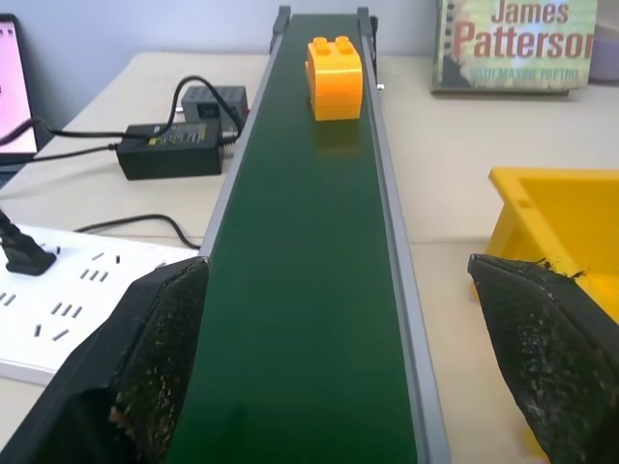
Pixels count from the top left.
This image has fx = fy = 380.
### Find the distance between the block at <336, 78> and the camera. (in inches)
9.9

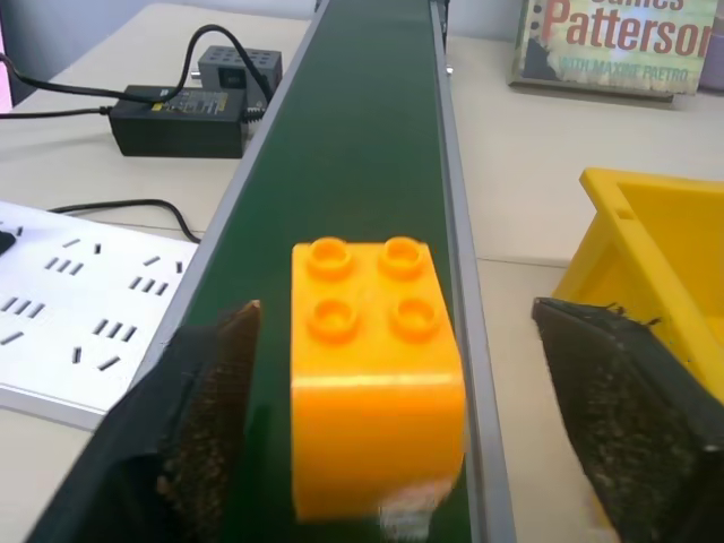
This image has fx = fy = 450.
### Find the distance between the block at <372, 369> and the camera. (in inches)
3.1

